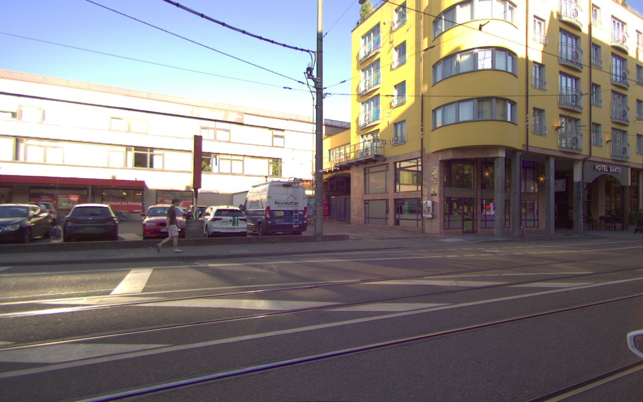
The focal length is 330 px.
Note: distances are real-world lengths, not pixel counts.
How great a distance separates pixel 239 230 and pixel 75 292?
6.60 metres

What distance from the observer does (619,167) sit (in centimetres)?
2590

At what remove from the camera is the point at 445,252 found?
14.7 m

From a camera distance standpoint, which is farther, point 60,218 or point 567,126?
point 60,218

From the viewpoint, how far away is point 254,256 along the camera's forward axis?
45.0 ft

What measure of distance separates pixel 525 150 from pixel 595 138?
29.5 ft

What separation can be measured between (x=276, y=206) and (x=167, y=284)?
6439 mm

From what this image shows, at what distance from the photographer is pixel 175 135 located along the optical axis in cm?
3034

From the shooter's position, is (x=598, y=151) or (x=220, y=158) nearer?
(x=598, y=151)

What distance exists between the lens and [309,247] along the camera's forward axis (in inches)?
597

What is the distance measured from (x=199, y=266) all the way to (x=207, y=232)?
2.69m

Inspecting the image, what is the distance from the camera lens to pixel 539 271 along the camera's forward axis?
9541 mm

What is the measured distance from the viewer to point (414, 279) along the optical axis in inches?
349

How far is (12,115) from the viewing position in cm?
2506

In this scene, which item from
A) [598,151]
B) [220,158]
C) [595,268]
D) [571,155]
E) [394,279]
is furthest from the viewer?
[220,158]

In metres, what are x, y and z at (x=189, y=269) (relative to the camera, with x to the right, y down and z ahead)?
(-4.48, 2.10, 10.93)

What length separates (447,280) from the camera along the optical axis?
27.9ft

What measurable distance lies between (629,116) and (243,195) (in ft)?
111

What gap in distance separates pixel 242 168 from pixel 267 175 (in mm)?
2687

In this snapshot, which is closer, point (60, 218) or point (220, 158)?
point (60, 218)

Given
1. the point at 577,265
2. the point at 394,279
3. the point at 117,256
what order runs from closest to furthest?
1. the point at 394,279
2. the point at 577,265
3. the point at 117,256

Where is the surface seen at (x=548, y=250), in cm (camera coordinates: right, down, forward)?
(991, 199, 1456)

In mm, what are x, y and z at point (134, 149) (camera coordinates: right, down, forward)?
(-16299, -4442, 28300)
